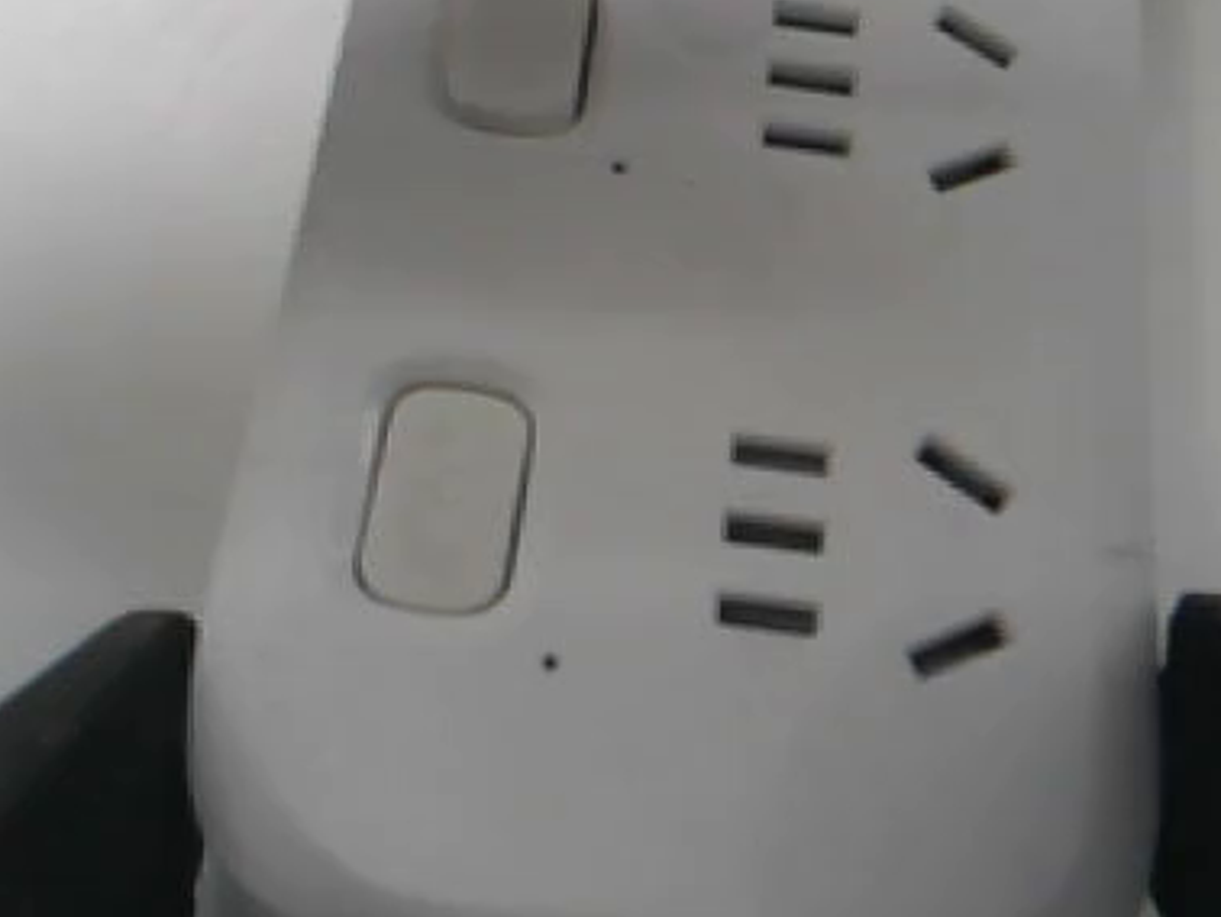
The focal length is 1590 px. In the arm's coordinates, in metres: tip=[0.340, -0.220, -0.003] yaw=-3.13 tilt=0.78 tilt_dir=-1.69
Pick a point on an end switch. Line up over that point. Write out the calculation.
End switch: pixel (444, 498)
Where the gripper would land: (684, 783)
Error right in the image ≈ -0.020 m
Error up in the image ≈ 0.018 m
Image right, in the arm's axes = (cos(yaw), sin(yaw)) = (cos(-3.13), sin(-3.13)) = (-1.000, -0.012)
Image up, in the arm's axes = (-sin(yaw), cos(yaw)) = (0.012, -1.000)
Move = error right × image right + error up × image up = -0.020 × (-1.000, -0.012) + 0.018 × (0.012, -1.000) = (0.020, -0.018) m
Target = tip + move = (0.340, -0.220) + (0.020, -0.018) = (0.360, -0.238) m
Distance to move = √(0.020² + (-0.018)²) = 0.027 m
Lined up before the move (within 0.02 m)? 0.027 ≥ 0.02, so no
